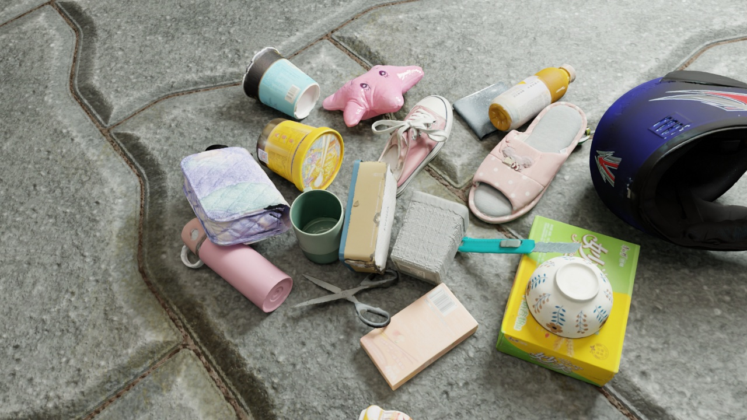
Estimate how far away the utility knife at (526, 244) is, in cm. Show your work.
Opposite edges: (460, 244), (578, 248)
True span across the view ≈ 17.8 cm
Apparent span = √((578 − 460)² + (248 − 244)²) = 118 px
Focal length ≈ 540 px
Distance from the camera = focal length × true span ÷ apparent span = 540 × 17.8 ÷ 118 = 81.5 cm
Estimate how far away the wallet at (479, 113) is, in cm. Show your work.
Opposite edges: (457, 112), (508, 87)
True span across the view ≈ 10.9 cm
Apparent span = √((508 − 457)² + (112 − 87)²) = 57 px
Distance from the camera = focal length × true span ÷ apparent span = 540 × 10.9 ÷ 57 = 103.3 cm
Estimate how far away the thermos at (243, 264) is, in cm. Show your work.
Opposite edges: (181, 232), (288, 296)
True span across the view ≈ 19.8 cm
Apparent span = √((288 − 181)² + (296 − 232)²) = 125 px
Distance from the camera = focal length × true span ÷ apparent span = 540 × 19.8 ÷ 125 = 85.5 cm
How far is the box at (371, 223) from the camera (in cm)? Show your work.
Opposite edges: (378, 161), (360, 271)
True span across the view ≈ 17.5 cm
Apparent span = √((378 − 360)² + (271 − 161)²) = 111 px
Distance from the camera = focal length × true span ÷ apparent span = 540 × 17.5 ÷ 111 = 85.1 cm
